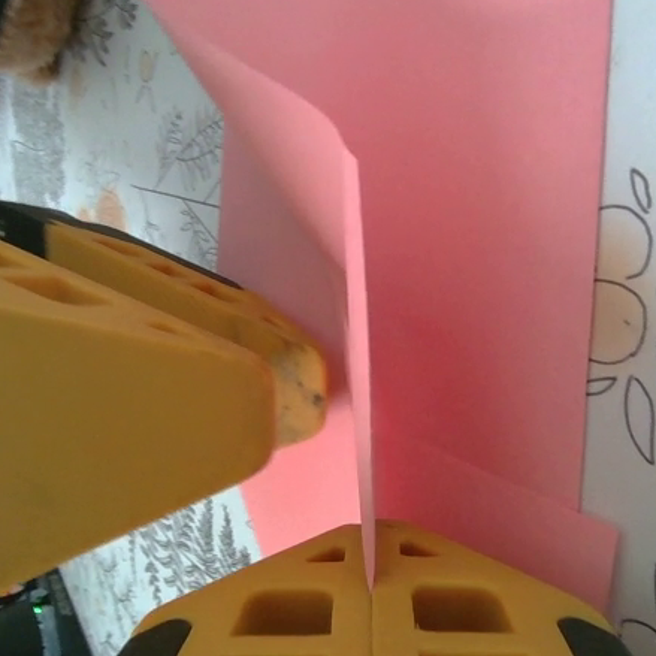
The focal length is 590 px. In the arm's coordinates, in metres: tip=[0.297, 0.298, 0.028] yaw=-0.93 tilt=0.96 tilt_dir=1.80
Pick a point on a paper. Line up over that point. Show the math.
Paper: at (487, 205)
Where the gripper would land: (422, 534)
Error right in the picture ≈ 0.011 m
Error up in the picture ≈ 0.054 m
Picture right, in the arm's axes = (cos(yaw), sin(yaw)) = (cos(-0.93), sin(-0.93)) = (0.598, -0.802)
Picture up, in the arm's axes = (-sin(yaw), cos(yaw)) = (0.802, 0.598)
Move = error right × picture right + error up × picture up = 0.011 × (0.598, -0.802) + 0.054 × (0.802, 0.598) = (0.050, 0.023) m
Target = tip + move = (0.297, 0.298) + (0.050, 0.023) = (0.347, 0.321) m
Distance to move = √(0.050² + 0.023²) = 0.055 m
Lined up already (within 0.02 m)? 0.055 ≥ 0.02, so no
